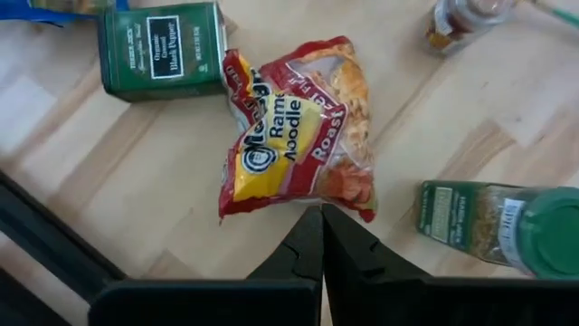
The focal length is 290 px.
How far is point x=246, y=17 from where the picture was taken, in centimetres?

23.2 cm

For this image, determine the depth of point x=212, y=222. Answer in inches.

8.9 in

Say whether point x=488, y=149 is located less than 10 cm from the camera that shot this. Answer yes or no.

No

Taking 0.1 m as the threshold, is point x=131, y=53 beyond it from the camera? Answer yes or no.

Yes

